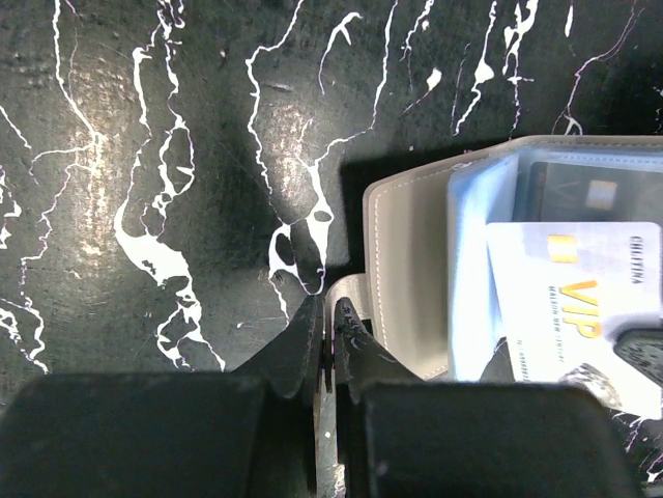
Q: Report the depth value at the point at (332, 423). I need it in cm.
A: That's 20.9 cm.
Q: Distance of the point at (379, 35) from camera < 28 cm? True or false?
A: True
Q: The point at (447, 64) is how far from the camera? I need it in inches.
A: About 5.8 in from the camera.
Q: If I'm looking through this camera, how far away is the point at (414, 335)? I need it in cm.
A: About 17.6 cm.
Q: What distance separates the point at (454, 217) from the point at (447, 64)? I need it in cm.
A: It's about 5.7 cm.
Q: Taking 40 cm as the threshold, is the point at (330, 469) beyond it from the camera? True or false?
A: False
